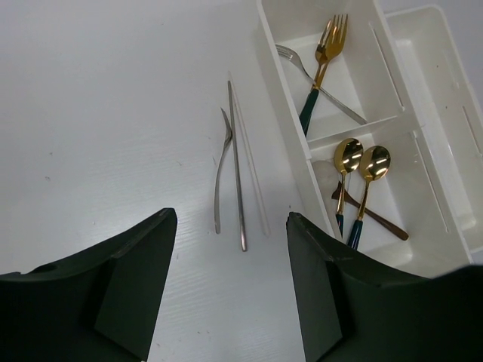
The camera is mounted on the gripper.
If the wrist camera were remounted upside down, on which side of the gripper would the silver fork at (332, 96) show up in its photos, right or left? -> Left.
Which direction, right or left, is a sideways-moving arm going if it passes over the silver chopstick at (236, 170) before the silver fork at (332, 96)? -> Right.
Suppose the gold fork at (323, 55) is centered in the frame; which way should the camera turn to center the silver chopstick at (236, 170) instead, right or left? -> Left.
Measuring in pixels up from the bottom edge of the photo, is the white chopstick at (253, 176) at a greater height than the silver fork at (332, 96)? -> No.
If a tag for the gripper must sit beside it facing the gold fork at (323, 55), should it go on the gripper's right or left side? -> Right.
